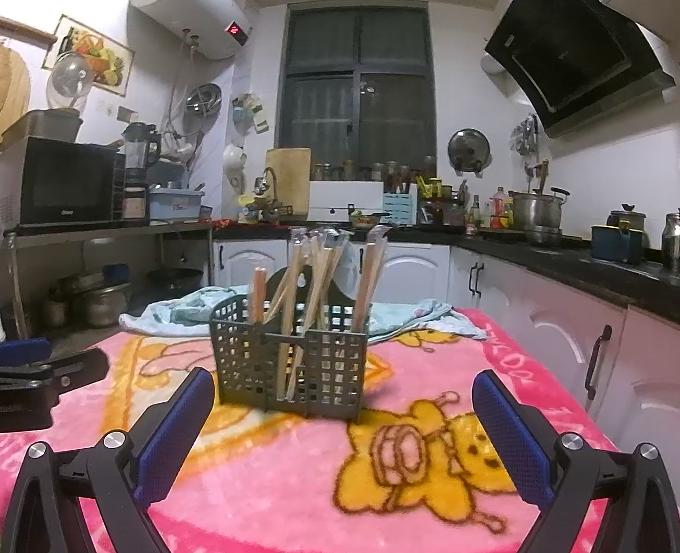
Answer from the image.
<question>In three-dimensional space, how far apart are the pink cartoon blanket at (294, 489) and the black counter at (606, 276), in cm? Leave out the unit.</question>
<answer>49.8</answer>
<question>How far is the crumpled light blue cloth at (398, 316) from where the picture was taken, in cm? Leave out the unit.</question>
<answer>65.5</answer>
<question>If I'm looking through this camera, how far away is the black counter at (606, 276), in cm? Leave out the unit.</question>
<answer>36.0</answer>
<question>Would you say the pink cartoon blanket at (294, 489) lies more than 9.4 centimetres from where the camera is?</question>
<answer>yes</answer>
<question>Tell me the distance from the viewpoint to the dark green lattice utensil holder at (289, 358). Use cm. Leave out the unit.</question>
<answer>35.2</answer>
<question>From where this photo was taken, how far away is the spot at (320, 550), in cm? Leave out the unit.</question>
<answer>16.1</answer>
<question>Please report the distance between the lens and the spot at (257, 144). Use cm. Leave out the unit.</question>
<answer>211.0</answer>
